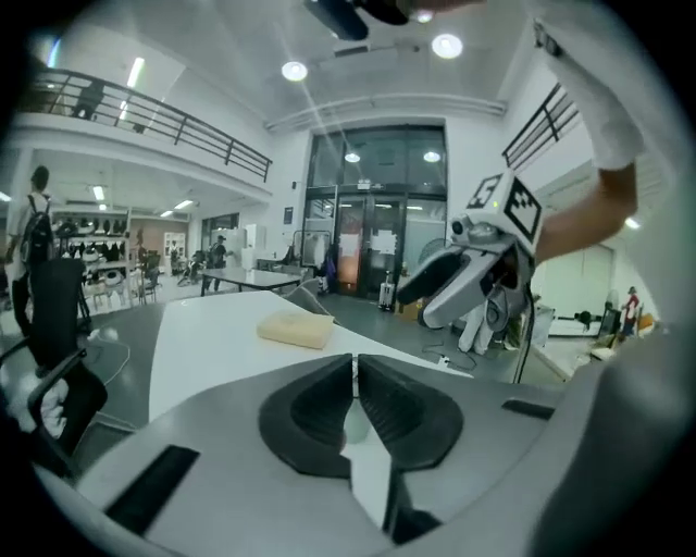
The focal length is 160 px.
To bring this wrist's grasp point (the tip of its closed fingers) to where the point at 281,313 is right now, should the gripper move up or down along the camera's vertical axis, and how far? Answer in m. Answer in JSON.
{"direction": "down", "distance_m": 0.095}

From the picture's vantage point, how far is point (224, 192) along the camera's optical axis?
317.0 cm

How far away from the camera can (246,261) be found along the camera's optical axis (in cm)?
398.0

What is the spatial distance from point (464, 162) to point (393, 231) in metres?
2.123

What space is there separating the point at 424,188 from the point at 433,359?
335.9 cm

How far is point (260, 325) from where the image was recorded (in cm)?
48.5

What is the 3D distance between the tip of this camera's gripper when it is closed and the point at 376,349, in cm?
43.7

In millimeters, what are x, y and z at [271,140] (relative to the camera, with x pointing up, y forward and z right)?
(4013, 3788, -2408)

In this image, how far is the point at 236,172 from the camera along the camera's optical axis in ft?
10.092

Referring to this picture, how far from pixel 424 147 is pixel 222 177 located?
472.6 centimetres

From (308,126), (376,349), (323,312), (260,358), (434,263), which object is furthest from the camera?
(308,126)

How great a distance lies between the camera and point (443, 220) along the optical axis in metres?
3.219

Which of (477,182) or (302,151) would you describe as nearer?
(477,182)

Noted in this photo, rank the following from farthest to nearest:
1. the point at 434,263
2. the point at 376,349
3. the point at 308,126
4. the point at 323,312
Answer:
the point at 308,126 → the point at 323,312 → the point at 376,349 → the point at 434,263

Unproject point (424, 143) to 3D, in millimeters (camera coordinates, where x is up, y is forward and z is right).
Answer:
(3149, 3091, 1722)

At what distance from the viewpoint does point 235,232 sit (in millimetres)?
3926

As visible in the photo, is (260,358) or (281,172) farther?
(281,172)

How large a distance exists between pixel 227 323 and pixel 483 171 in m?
4.255

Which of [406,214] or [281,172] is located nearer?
[406,214]

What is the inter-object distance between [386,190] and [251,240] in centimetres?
373.8

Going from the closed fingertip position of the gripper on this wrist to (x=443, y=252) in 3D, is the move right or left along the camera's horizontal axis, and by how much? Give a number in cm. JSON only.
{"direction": "right", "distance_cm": 11.8}

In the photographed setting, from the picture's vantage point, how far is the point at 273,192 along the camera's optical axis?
4084mm

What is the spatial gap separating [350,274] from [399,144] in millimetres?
3435

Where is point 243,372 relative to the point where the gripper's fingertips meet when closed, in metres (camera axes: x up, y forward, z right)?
(-0.181, 0.207, -0.269)

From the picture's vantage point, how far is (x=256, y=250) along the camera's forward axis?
160.20 inches

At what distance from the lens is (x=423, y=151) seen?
3.129 meters

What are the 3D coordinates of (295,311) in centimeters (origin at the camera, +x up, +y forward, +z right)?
(-17.6, 75.8, -27.4)
